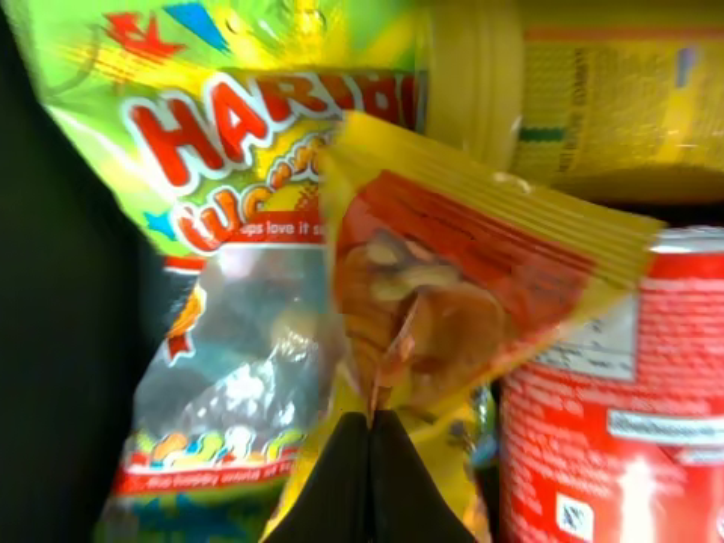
The estimated depth of the yellow-orange packet at [471, 272] from the camera is 3.8 inches.
The camera sees the red can at [640, 408] at a depth of 4.3 inches.
Along the camera's viewing axis, the Haribo bag at [223, 211] is 5.3 inches out.
